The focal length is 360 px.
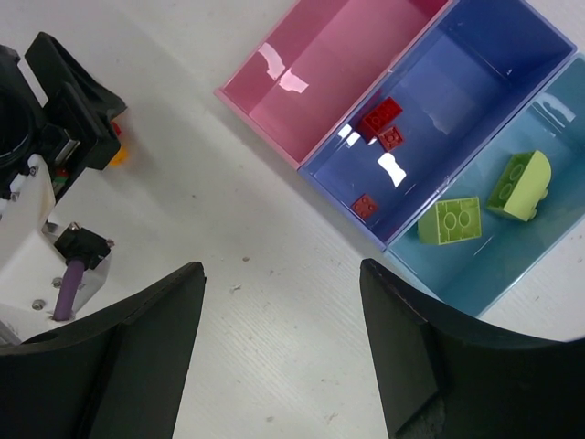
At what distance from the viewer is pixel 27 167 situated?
0.184 m

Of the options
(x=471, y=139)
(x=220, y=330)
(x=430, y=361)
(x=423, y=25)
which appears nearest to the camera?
(x=430, y=361)

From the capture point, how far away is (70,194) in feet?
1.056

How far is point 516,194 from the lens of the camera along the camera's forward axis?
9.97 inches

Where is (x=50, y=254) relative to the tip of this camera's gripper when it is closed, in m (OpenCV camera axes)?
(-0.111, -0.004, 0.022)

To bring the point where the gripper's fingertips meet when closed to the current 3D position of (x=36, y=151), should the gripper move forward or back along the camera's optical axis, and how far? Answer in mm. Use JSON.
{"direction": "forward", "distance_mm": 37}

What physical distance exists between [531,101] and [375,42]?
127 mm

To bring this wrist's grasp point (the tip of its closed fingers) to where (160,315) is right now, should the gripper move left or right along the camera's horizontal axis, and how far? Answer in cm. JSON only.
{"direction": "left", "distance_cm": 3.2}

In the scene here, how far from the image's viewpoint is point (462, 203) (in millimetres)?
274

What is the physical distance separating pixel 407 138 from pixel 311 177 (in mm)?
108

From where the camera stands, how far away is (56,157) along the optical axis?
19.1 cm

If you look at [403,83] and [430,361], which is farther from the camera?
[403,83]

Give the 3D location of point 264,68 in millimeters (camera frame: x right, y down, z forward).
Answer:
(-21, -109, 256)

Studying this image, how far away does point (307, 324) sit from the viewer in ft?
1.013

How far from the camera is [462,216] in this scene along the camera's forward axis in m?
0.273

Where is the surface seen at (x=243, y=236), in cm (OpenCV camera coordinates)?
(-4.3, 1.2, 30.9)

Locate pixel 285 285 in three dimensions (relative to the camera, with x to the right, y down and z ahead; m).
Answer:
(-0.007, 0.054, 0.308)

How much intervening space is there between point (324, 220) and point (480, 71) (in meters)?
0.169

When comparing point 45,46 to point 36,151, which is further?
point 45,46

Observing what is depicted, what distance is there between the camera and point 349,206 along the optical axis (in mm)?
296

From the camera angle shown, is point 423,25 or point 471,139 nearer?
point 471,139

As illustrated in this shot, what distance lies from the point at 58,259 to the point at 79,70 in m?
0.158

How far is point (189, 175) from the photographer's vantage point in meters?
0.310

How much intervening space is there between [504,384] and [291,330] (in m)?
0.271

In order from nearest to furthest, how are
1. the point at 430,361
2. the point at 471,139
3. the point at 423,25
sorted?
the point at 430,361 → the point at 471,139 → the point at 423,25

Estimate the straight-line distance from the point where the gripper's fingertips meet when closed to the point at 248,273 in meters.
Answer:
0.167

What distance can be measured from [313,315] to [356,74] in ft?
0.663
